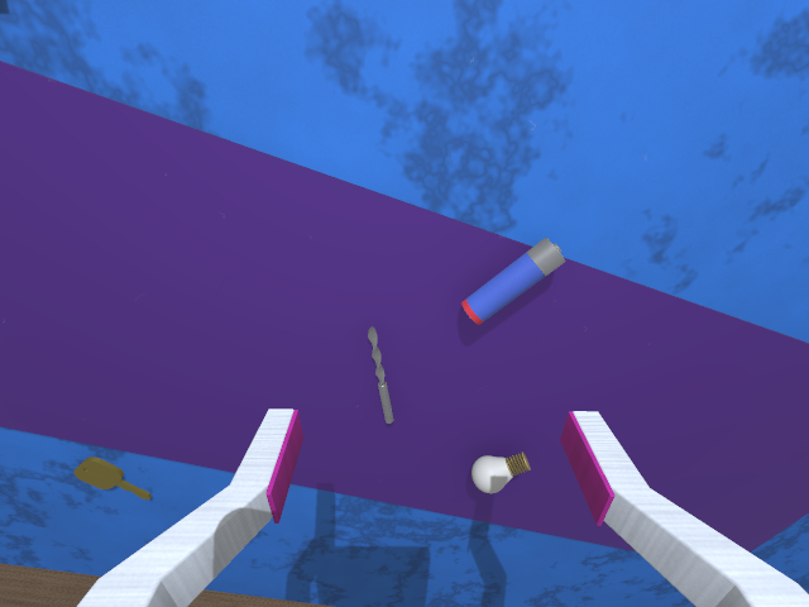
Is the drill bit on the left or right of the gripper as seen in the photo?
left

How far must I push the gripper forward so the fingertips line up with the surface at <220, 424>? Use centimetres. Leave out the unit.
7

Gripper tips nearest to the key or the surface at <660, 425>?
surface at <660, 425>

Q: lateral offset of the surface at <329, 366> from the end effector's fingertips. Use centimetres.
left 5

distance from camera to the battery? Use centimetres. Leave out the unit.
17

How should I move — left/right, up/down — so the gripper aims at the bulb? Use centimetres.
right 5, down 11

